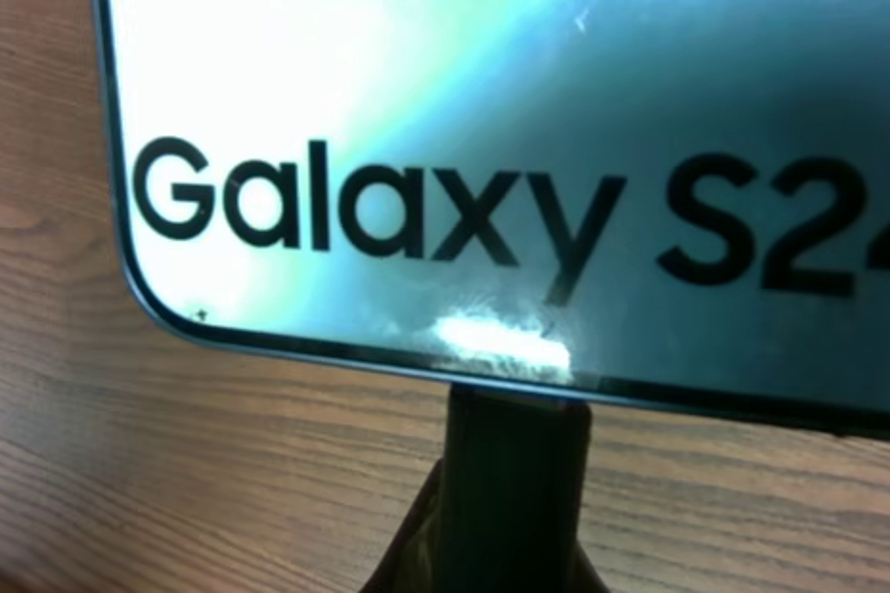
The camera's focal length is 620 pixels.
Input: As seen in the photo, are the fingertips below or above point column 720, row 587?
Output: above
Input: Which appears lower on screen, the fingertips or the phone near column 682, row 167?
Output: the fingertips
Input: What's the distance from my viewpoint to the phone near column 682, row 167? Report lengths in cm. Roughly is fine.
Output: 4 centimetres
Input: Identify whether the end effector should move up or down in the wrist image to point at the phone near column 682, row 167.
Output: up
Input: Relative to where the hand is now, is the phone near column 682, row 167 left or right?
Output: right
